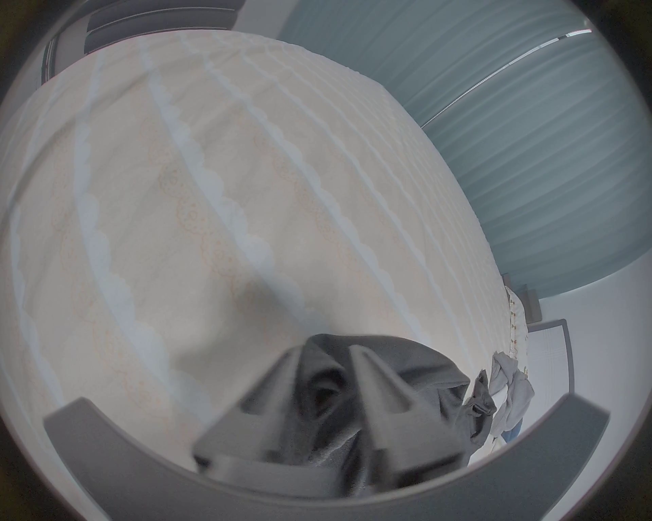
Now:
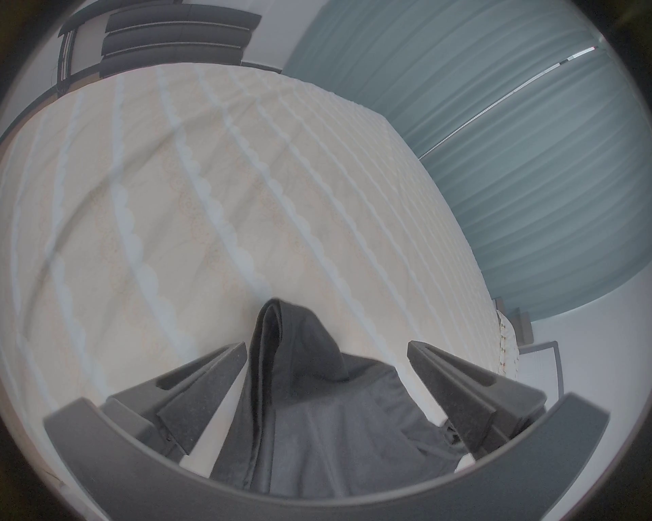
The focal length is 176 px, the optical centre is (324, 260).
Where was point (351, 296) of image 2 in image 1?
[361, 240]
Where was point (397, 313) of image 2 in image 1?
[418, 270]
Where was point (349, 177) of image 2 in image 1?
[348, 120]
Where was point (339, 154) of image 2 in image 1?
[335, 100]
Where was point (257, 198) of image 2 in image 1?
[235, 122]
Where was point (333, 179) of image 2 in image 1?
[330, 118]
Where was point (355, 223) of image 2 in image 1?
[359, 162]
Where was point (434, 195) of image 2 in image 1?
[440, 161]
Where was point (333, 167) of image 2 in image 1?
[329, 109]
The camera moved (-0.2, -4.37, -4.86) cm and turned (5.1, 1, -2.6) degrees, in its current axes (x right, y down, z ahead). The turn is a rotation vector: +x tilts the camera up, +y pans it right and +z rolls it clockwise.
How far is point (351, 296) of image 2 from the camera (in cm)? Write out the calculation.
In image 1: (361, 240)
Lens distortion: small
Corrected for the turn = (361, 240) rotated by (-5.1, -1, 2.6) degrees = (358, 257)
Shift in y = 257 − 296 = -39 px
Pixels from centre = 257 − 260 = -3 px
Depth = (focal length × move down − pixels from centre × move ahead) ÷ shift = (176 × (-4.37) − (-3) × (-4.86)) ÷ (-39) = (-769.12 − 14.58) ÷ (-39) = -783.7 ÷ (-39) = 20.1 cm
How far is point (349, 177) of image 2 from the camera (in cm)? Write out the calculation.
In image 1: (348, 120)
Lens distortion: too large to triangulate
Estimated depth ≈ 28.9 cm
